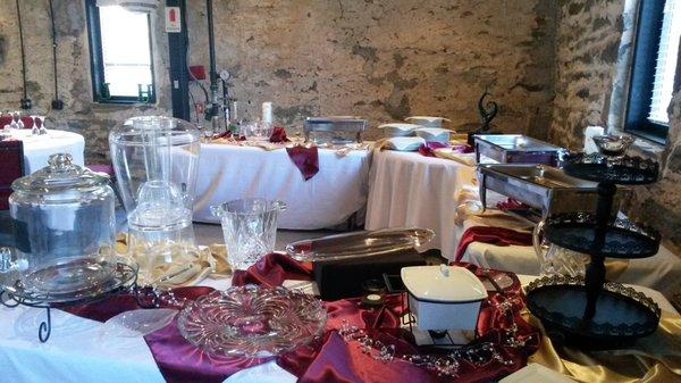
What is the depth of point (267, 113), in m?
3.314
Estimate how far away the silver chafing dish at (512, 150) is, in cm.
192.9
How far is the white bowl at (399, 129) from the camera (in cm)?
304.1
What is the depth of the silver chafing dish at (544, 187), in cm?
139.5
